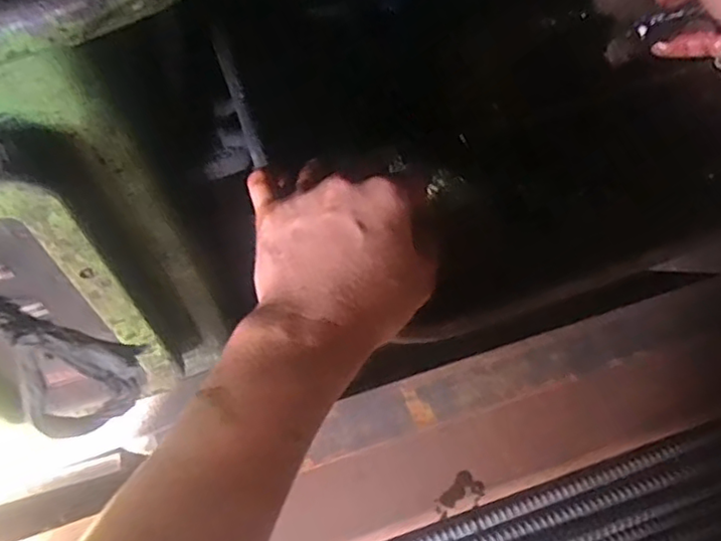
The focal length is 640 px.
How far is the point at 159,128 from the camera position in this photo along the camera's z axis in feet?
2.172

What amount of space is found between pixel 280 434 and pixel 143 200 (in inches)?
8.71

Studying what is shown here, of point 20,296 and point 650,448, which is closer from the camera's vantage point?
point 20,296

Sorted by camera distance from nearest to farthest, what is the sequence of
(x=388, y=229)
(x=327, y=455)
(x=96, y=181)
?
(x=388, y=229)
(x=96, y=181)
(x=327, y=455)

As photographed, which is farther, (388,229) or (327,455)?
(327,455)

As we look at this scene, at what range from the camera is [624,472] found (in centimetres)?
60.6

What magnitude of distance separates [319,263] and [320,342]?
0.045 m

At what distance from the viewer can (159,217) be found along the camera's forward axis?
0.453 metres

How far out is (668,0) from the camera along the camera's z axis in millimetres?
450

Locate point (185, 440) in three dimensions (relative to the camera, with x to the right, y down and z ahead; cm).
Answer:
(-7.1, 6.9, 26.0)

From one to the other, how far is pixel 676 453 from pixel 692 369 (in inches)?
3.21

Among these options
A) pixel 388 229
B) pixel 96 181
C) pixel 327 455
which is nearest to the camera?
pixel 388 229

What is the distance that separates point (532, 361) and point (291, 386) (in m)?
0.370

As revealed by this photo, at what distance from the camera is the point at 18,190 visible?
33.6 centimetres

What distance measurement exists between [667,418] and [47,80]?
589 mm

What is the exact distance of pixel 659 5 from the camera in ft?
1.494

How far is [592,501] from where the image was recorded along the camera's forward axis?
595 mm

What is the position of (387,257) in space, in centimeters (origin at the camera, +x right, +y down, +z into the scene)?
(1.4, -0.6, 33.0)

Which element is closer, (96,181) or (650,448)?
(96,181)

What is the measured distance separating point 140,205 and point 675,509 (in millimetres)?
539

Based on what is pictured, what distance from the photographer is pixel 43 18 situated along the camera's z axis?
0.171 meters

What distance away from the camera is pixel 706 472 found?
1.983ft

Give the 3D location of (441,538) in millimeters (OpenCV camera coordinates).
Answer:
(76, 251, 601)
